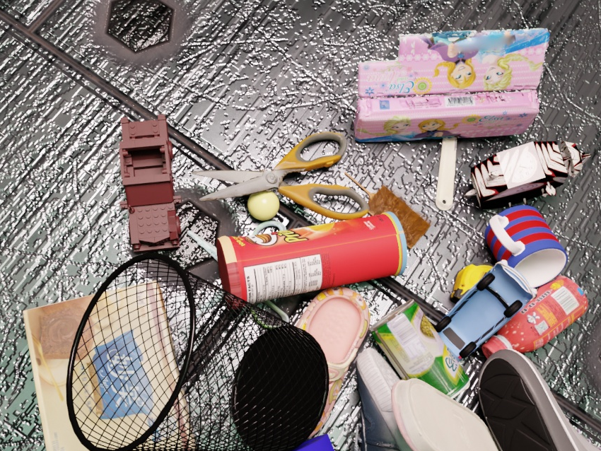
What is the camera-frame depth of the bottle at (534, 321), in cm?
80.7
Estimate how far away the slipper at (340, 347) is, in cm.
76.1
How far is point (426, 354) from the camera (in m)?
0.743
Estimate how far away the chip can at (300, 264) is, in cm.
77.4
